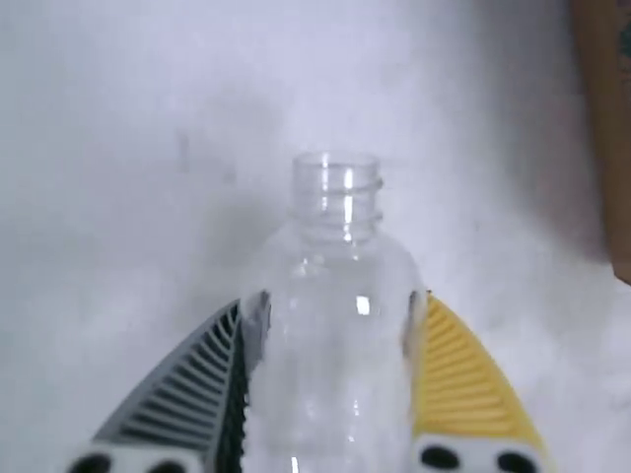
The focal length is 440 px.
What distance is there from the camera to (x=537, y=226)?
0.430 ft

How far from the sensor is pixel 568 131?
0.125m

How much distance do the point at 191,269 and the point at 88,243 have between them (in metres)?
0.031

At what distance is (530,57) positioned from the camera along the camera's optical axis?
0.397 ft

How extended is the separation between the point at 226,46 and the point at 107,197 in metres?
0.055

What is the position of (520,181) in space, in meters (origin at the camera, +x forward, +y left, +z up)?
(0.128, -0.058, 0.016)

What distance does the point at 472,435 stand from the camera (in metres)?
0.096

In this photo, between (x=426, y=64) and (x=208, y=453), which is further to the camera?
(x=426, y=64)

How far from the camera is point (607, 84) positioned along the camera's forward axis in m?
0.112

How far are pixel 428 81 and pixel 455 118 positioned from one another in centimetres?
1.3

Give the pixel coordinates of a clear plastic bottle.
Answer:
(335,247)

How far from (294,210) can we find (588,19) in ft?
0.300

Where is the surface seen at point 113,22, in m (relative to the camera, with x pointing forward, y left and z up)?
(0.120, 0.054, 0.058)

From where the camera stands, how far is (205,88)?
0.405ft

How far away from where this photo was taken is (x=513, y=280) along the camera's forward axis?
13.5 centimetres

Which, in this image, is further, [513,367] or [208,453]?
[513,367]

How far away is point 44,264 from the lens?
0.135m

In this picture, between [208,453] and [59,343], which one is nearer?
[208,453]
